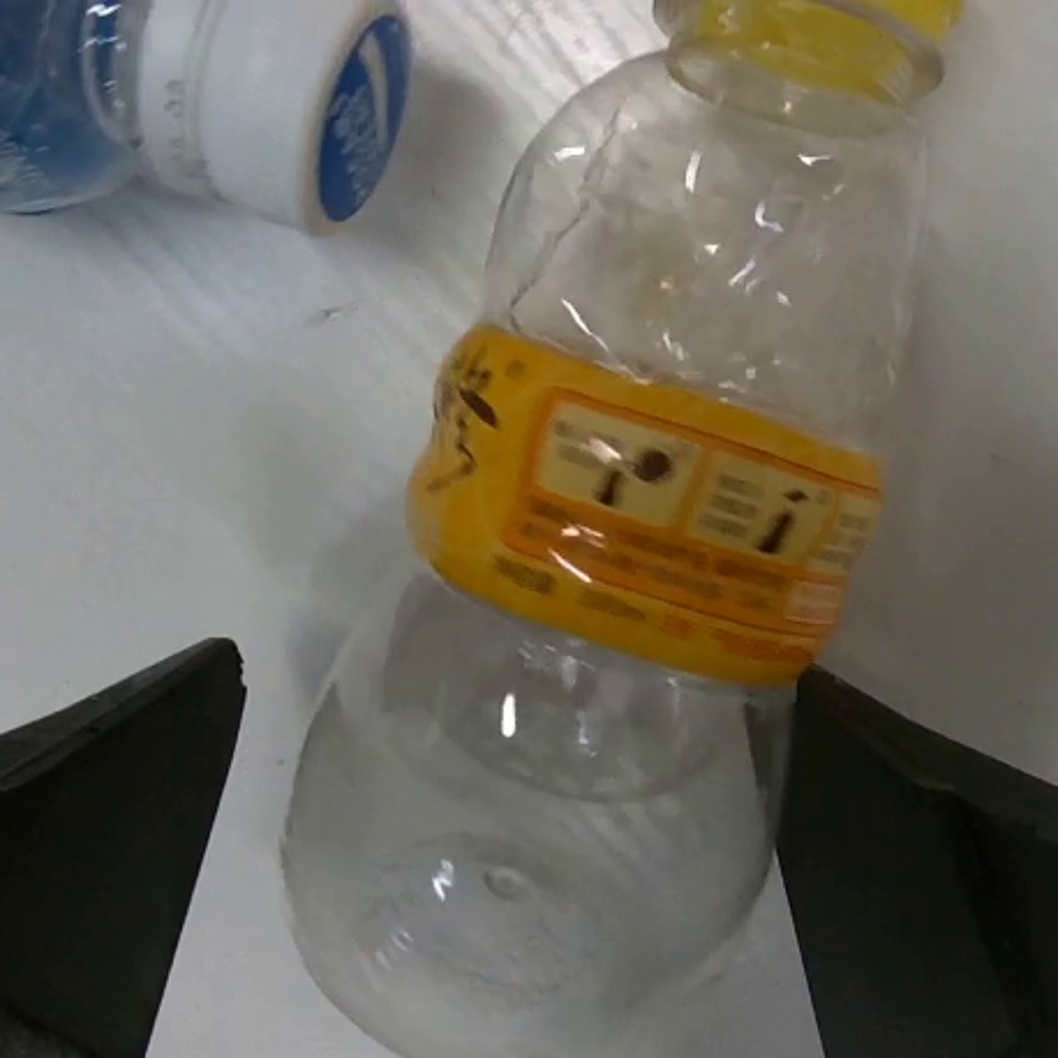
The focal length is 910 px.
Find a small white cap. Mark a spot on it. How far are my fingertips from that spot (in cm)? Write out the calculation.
Where the fingertips would meet: at (490, 664), depth ≈ 14.9 cm
Small white cap: at (271, 102), depth ≈ 9.5 cm
Forward = object depth − fingertip depth = 9.5 − 14.9 = -5.4 cm
Right of the fingertips ≈ -2.1 cm
Down from the fingertips ≈ -6.6 cm
Total distance = √(forward² + right² + down²) = √((-5.4)² + (-2.1)² + (-6.6)²) = 8.8 cm
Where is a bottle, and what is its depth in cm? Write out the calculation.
Position in the image: (530, 848)
Edge pixels: (425, 452), (844, 582)
Size in the image = √((844 − 425)² + (582 − 452)²) = 439 px
Physical size ≈ 5.1 cm
Distance = focal length × physical size ÷ size in the image = 910 × 5.1 ÷ 439 = 10.6 cm
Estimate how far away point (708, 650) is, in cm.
10.2
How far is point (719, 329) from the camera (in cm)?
10.1
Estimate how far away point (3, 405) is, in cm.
16.6
